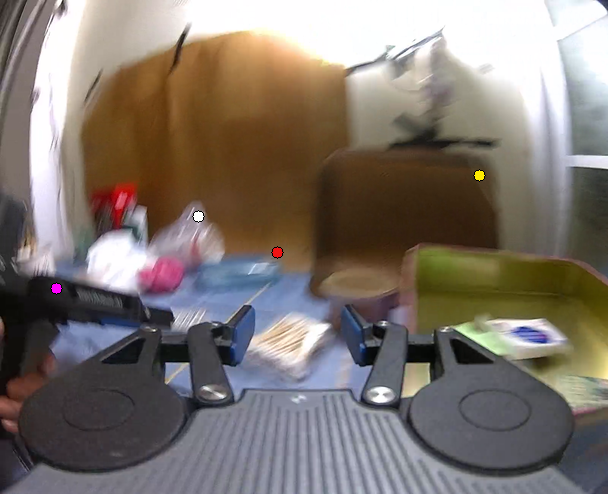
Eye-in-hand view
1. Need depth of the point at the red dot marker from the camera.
24 in
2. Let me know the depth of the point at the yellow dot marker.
18 in
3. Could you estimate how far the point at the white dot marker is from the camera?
23 in
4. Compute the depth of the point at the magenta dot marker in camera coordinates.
5 in
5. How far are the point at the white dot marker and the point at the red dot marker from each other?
7 in
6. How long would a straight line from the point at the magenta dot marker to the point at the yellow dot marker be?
24 in
